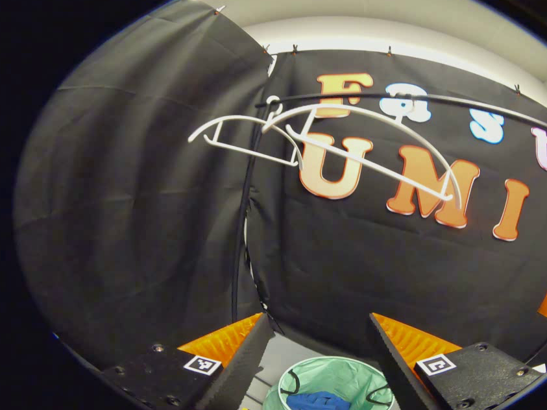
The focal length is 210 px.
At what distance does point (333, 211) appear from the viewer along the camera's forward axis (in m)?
0.872

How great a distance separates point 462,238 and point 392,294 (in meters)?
0.430

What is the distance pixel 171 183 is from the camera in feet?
2.401

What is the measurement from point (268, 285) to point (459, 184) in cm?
114.7

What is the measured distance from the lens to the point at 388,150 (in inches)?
28.07

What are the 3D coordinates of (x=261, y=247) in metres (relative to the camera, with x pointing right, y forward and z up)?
(-0.070, 1.119, -0.262)

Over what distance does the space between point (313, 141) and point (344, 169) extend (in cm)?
57.3

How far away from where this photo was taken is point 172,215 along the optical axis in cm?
75.3

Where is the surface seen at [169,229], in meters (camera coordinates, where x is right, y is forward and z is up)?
(-0.419, 0.742, -0.098)

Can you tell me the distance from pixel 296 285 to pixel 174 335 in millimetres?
718

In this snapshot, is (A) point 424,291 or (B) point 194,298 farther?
(B) point 194,298

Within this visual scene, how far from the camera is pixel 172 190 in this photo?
740mm

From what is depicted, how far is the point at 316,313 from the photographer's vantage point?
97.2 centimetres

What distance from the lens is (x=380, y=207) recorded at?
756mm

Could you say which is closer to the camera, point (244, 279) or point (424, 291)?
point (424, 291)

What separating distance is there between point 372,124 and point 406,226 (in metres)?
0.511

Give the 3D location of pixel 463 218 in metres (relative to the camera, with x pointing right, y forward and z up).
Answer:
(0.731, 0.555, -0.047)

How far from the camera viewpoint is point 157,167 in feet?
2.174

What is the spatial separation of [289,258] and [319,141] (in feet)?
2.194

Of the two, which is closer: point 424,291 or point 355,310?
point 424,291

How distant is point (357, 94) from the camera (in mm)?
347
